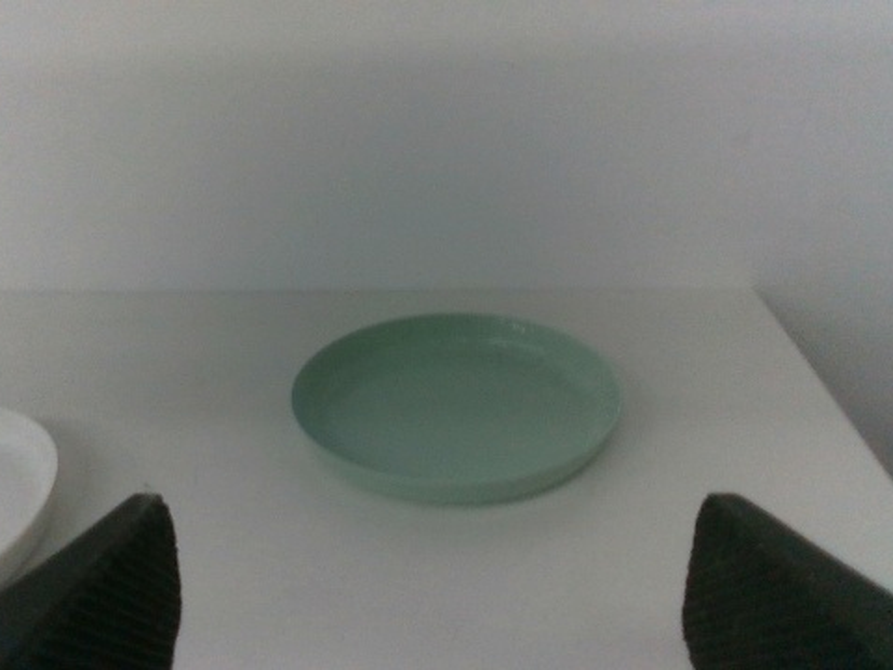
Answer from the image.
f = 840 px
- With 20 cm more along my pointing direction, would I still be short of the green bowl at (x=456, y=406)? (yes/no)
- yes
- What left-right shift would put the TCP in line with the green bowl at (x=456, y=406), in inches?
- right 1.3 in
